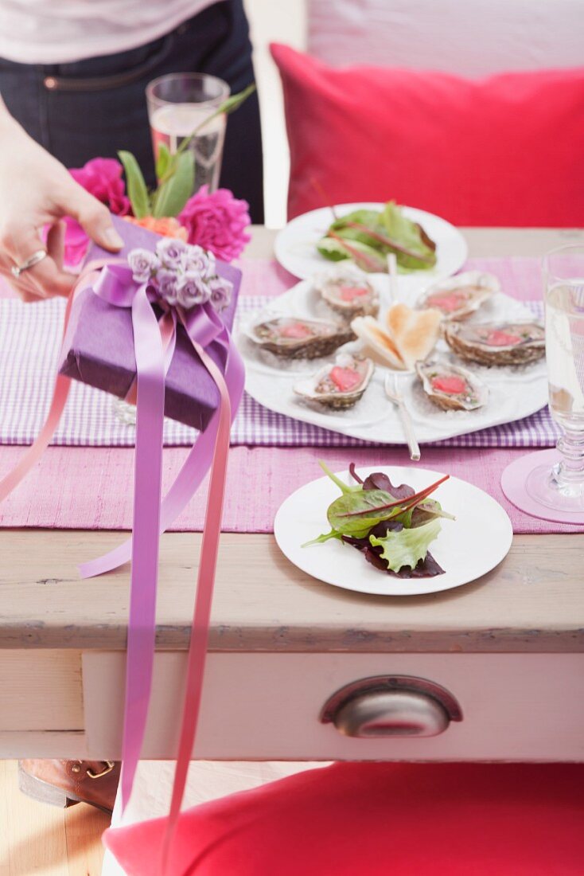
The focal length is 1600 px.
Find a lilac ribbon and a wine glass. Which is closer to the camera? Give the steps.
Lilac ribbon: at (150, 479), depth ≈ 120.9 cm
Wine glass: at (188, 116), depth ≈ 164.0 cm
Comparison: 120.9 < 164.0
Answer: lilac ribbon
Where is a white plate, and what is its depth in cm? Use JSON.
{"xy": [375, 403], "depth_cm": 143.0}
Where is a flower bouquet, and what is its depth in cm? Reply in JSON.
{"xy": [165, 200], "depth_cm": 152.4}
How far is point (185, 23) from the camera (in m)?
2.06
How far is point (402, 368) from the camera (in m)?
1.46
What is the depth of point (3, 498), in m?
1.31
